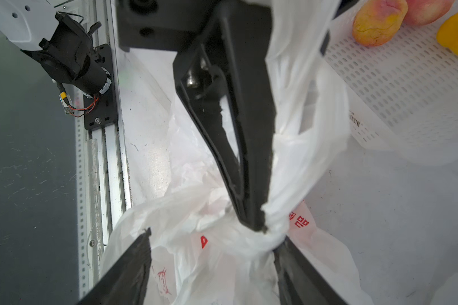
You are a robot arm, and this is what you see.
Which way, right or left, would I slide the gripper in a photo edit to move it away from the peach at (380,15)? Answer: Left
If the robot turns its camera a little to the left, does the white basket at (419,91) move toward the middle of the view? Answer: No
